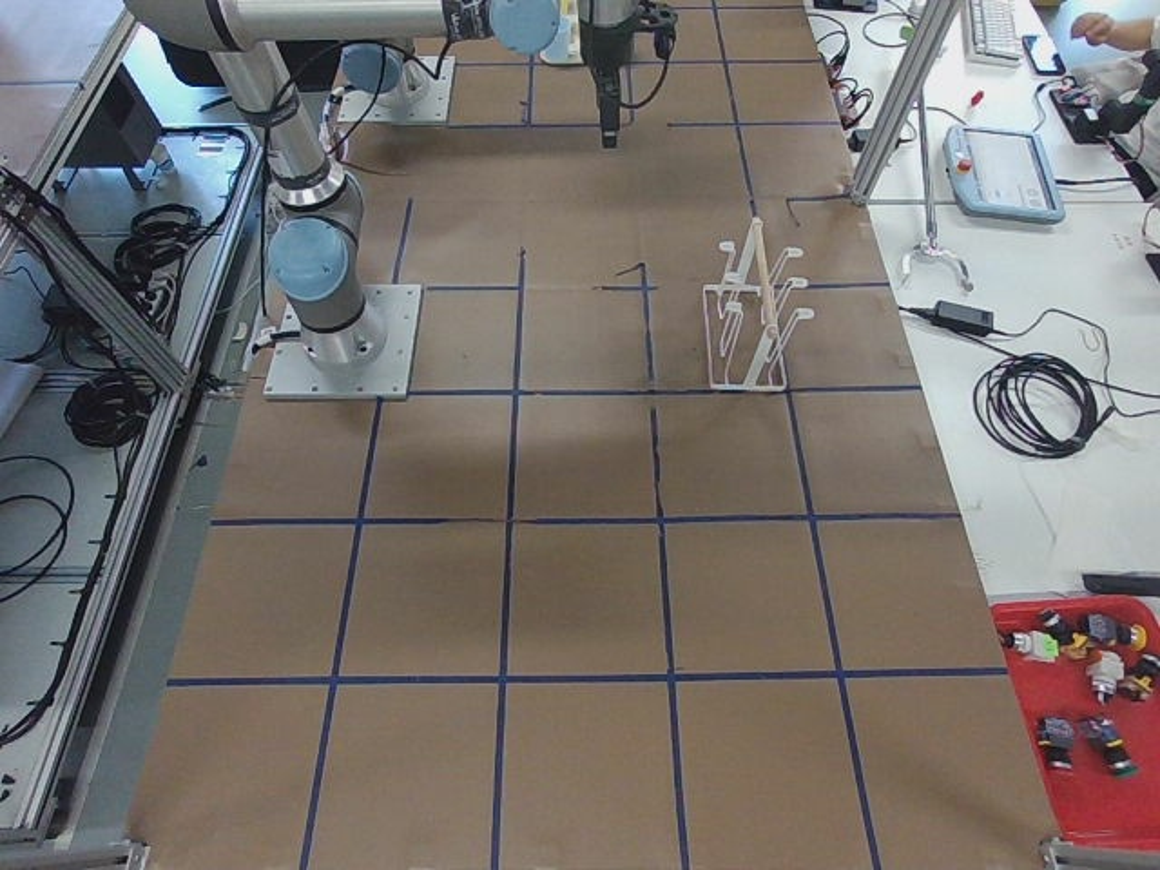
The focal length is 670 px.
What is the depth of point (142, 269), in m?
2.159
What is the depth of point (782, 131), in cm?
152.2
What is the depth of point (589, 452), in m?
1.124
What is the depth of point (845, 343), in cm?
122.6
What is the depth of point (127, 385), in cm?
195.0
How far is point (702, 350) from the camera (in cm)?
122.0
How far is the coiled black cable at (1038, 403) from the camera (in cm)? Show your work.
Opposite edges: (997, 362), (1079, 444)
Real size ≈ 20.3 cm
Apparent size = sqrt((1079 - 997)^2 + (444 - 362)^2) = 116 px
Distance from the camera = focal length * real size / apparent size = 670 * 20.3 / 116 = 117.2 cm
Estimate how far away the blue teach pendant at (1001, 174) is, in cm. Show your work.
Opposite edges: (950, 174), (1052, 174)
Real size ≈ 22.7 cm
Apparent size = 1052 - 950 = 102 px
Distance from the camera = focal length * real size / apparent size = 670 * 22.7 / 102 = 149.1 cm
